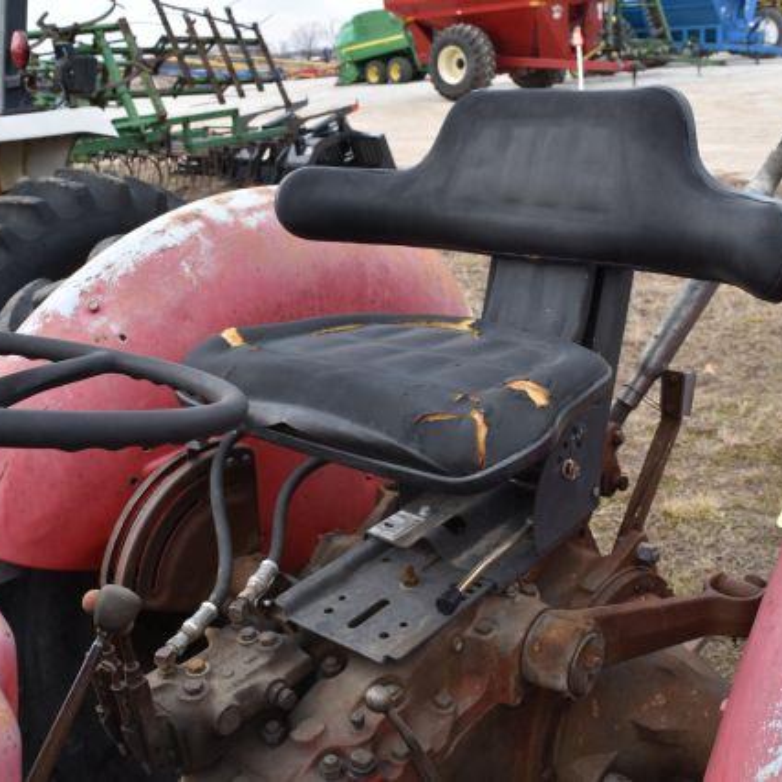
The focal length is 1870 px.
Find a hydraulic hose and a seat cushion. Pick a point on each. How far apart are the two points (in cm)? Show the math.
Hydraulic hose: at (222, 563), depth ≈ 190.9 cm
Seat cushion: at (407, 389), depth ≈ 190.4 cm
Difference across the image ≈ 25.9 cm
Depth difference = 190.9 - 190.4 = 0.5 cm
Total distance = √(difference across the image² + depth difference²) = √(25.9² + 0.5²) = 25.9 cm
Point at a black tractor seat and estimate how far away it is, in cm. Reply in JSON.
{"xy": [539, 292], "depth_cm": 223.8}
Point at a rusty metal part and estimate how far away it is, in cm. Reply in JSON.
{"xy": [632, 632], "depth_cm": 198.1}
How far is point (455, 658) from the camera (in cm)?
187.9
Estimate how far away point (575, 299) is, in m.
2.197
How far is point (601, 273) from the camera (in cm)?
219.5
